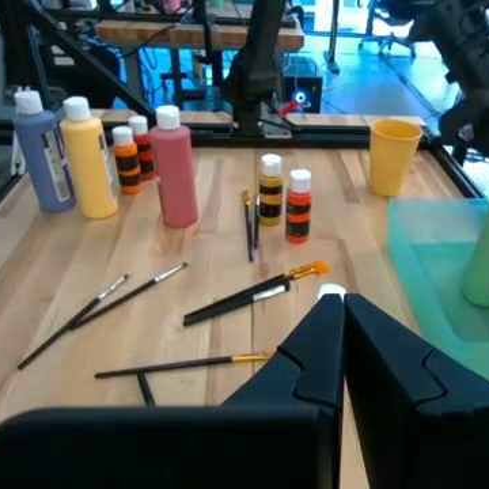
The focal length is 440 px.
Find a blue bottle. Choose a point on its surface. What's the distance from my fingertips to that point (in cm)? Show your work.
Where the fingertips would meet: pixel (349, 315), depth: about 10.9 cm
Blue bottle: pixel (41, 143), depth: about 56.2 cm
Forward = object depth - fingertip depth = 56.2 - 10.9 = 45.3 cm
Right of the fingertips: about -35.3 cm
Down from the fingertips: about -14.4 cm
Total distance = sqrt(forward^2 + right^2 + down^2) = sqrt(45.3^2 + (-35.3)^2 + (-14.4)^2) = 59.2 cm
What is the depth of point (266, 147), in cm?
84.8
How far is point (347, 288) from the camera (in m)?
0.54
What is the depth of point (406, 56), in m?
4.70
